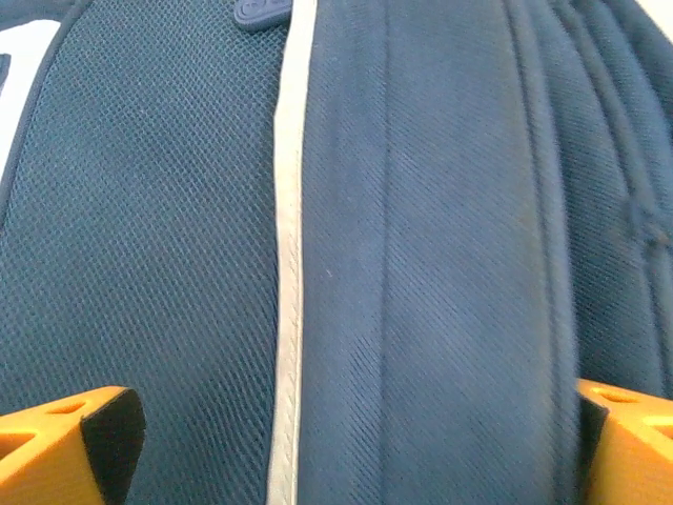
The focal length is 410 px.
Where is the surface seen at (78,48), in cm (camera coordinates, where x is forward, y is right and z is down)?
(15.1, -9.5, -7.5)

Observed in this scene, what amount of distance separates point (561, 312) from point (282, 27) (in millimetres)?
116

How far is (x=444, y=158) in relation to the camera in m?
0.10

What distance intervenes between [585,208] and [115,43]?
163 mm

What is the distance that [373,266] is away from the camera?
0.10m

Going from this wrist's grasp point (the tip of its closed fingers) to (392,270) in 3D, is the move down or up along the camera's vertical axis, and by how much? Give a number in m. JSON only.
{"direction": "up", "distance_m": 0.029}

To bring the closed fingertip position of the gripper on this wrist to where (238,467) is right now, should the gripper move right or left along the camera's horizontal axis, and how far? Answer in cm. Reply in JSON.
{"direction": "left", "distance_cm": 2.5}

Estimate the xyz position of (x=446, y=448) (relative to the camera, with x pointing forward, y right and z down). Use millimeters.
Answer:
(83, 23, 40)

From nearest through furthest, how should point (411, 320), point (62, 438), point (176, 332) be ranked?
point (62, 438)
point (411, 320)
point (176, 332)

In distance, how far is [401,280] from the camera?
93 mm

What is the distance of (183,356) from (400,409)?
0.203 ft

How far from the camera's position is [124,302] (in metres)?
0.12

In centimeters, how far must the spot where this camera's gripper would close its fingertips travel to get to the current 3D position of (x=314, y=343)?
1.3

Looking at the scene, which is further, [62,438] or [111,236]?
[111,236]

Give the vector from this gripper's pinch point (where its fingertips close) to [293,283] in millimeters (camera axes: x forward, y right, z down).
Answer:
(10, -10, -26)

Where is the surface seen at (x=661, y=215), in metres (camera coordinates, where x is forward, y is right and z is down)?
(0.091, 0.074, -0.008)

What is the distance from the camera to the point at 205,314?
0.376ft

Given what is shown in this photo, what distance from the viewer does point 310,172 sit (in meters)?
0.11

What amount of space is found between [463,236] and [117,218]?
103 millimetres

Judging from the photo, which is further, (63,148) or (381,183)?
(63,148)

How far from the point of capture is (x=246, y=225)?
11.8cm

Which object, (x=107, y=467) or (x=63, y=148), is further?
(x=63, y=148)

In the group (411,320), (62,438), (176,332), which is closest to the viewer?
(62,438)

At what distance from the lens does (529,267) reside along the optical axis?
0.09 m

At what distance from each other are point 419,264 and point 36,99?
0.494ft

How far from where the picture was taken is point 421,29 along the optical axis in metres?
0.11

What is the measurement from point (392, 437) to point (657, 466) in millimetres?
44
